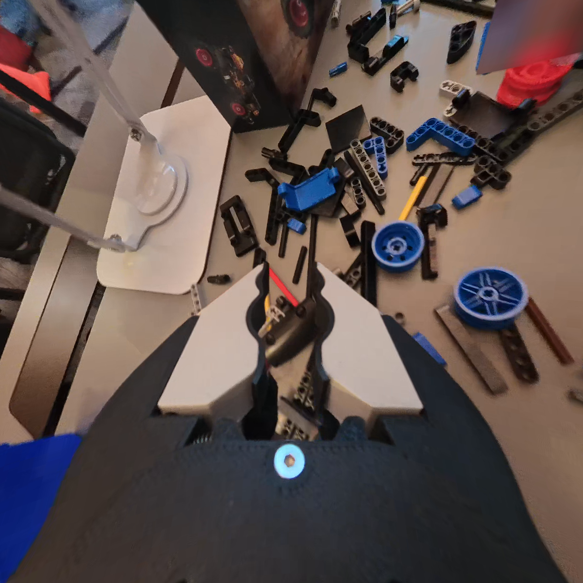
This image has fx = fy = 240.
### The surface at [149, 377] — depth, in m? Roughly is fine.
0.07 metres

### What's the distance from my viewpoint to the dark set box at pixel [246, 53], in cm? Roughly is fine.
17 centimetres

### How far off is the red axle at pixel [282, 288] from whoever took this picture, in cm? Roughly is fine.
20 centimetres

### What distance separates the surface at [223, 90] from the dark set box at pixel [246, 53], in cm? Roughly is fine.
4 centimetres

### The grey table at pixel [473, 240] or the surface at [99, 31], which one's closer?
the grey table at pixel [473, 240]

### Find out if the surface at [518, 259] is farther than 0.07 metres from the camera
yes

